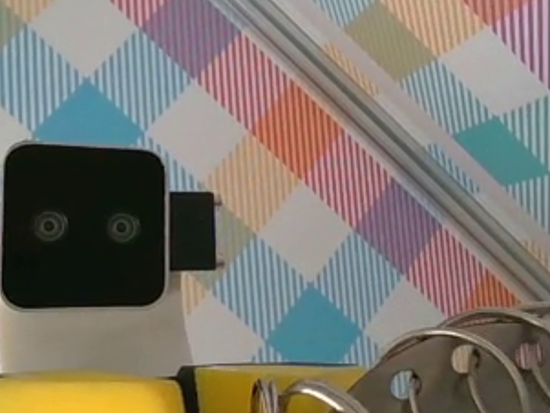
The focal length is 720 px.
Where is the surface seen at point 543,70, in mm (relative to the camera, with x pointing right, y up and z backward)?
(243, 123, -651)

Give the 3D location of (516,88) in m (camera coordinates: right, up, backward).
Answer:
(0.232, 0.114, -0.695)

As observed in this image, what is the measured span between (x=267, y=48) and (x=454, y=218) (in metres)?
0.317

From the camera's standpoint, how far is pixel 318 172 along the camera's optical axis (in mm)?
874

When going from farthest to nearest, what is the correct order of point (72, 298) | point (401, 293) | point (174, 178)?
point (401, 293)
point (174, 178)
point (72, 298)

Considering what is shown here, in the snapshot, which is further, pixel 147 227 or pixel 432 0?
pixel 432 0

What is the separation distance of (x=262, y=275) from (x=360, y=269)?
12.5 cm

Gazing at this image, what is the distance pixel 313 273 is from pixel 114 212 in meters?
0.681

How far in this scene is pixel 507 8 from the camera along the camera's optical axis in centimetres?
62.2

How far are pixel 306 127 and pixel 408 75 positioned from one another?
14.5 centimetres

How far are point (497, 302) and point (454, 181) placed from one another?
0.563 feet

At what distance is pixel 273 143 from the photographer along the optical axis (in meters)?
0.860

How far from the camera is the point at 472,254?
927 mm

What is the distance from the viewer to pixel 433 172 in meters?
0.895

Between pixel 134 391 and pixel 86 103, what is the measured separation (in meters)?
0.735

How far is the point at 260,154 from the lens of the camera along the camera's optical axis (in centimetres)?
85.4

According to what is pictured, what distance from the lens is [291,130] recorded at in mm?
870

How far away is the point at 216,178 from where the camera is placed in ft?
2.732

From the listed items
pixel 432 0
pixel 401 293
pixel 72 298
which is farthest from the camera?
pixel 401 293

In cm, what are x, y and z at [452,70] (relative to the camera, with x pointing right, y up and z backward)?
(18.1, 13.9, -73.5)

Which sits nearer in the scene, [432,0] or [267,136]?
[432,0]

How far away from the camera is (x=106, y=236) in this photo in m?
0.182

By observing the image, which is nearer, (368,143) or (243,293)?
(243,293)
